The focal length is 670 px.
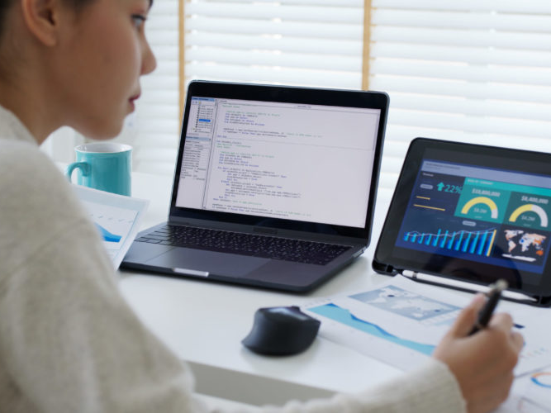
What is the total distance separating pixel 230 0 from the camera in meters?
2.68

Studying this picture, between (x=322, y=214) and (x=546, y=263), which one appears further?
(x=322, y=214)

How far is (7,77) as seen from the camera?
674mm

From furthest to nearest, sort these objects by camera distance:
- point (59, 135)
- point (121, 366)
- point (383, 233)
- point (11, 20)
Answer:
point (59, 135), point (383, 233), point (11, 20), point (121, 366)

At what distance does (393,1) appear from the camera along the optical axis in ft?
7.83

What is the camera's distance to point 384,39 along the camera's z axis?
2.41 m

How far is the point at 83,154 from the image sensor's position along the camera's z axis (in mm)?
1356

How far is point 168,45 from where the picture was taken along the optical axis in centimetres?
276

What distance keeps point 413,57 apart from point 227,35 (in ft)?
2.49

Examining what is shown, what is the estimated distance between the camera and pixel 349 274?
109 centimetres

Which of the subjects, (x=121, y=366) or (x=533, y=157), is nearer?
(x=121, y=366)

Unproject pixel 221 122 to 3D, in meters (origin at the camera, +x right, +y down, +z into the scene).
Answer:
(-0.10, -0.16, 1.30)

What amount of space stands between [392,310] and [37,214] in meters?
0.54

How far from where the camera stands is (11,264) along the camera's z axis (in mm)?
520

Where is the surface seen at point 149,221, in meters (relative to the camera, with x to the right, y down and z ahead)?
(-0.26, 0.03, 1.36)

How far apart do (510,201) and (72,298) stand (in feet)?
2.39

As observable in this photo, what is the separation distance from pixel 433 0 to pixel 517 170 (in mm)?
1482

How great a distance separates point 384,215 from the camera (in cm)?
142

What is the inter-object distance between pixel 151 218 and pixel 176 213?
0.09 meters

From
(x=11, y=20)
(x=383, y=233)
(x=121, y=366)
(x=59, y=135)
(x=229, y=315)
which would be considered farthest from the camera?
(x=59, y=135)

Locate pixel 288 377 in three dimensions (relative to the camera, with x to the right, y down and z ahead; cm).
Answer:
(1, 19, 75)

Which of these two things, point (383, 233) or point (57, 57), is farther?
point (383, 233)

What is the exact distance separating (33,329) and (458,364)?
0.41 metres
